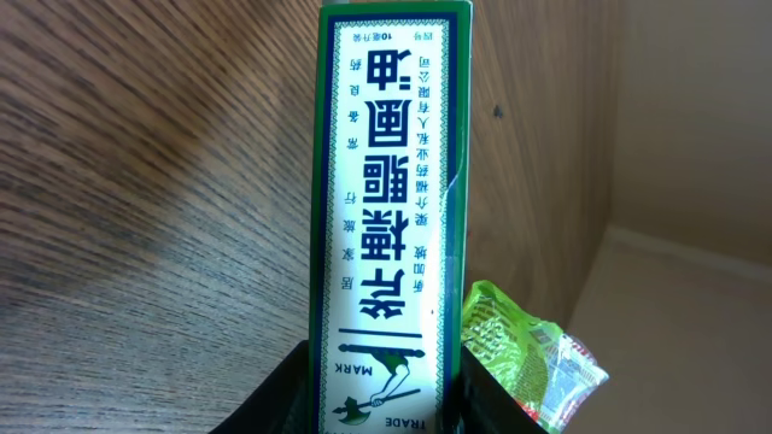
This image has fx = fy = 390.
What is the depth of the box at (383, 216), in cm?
7.4
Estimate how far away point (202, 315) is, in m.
0.117
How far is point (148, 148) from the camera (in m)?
0.093
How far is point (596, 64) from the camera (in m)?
0.381
